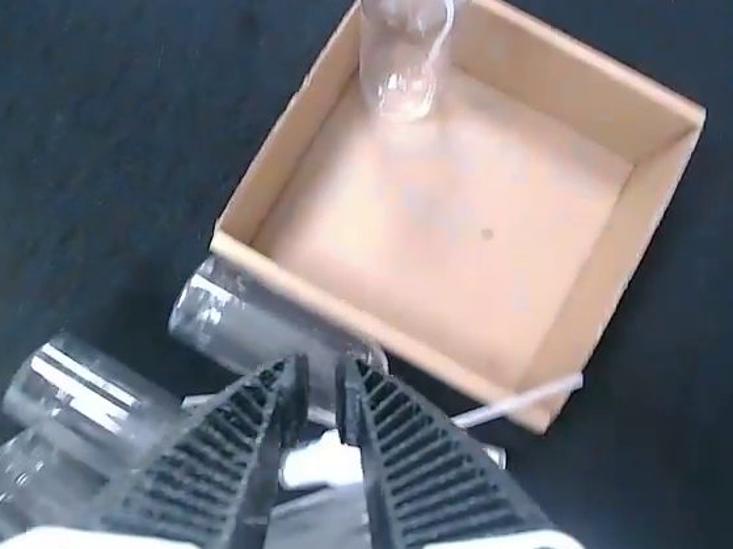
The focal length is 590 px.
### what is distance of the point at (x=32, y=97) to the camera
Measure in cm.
Approx. 29.8cm

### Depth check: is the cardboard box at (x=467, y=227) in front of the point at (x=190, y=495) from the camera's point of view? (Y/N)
N

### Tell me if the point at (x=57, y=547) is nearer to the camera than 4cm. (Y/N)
N

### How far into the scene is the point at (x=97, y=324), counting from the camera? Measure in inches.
Approx. 11.3in

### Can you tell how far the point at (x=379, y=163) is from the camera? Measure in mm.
Approx. 297mm

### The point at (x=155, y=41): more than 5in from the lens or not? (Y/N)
Y

